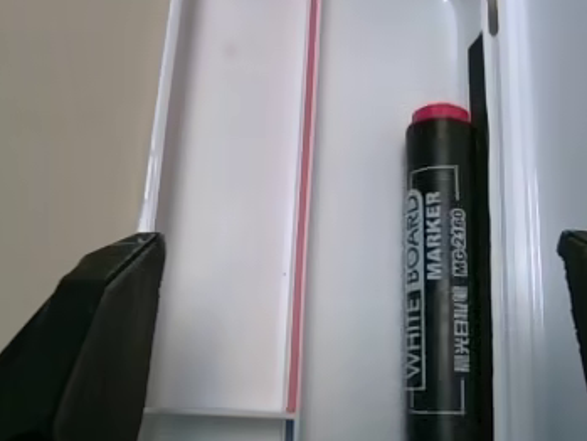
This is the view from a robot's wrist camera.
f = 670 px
Prompt: Depth to point (343,251), please. Give it in millimeters.
Response: Approx. 176 mm

Prompt: Estimate depth: point (36,270). Give it in millimeters.
Response: Approx. 163 mm

Prompt: Estimate depth: point (433,9). Give it in millimeters.
Response: Approx. 203 mm

Prompt: how far behind point (291,406), depth-wise, is point (441,21), in millimeters?
Response: Approx. 39 mm

Prompt: Tell me the distance between point (463,59) and point (291,406). Give it in millimeters.
Response: Approx. 113 mm

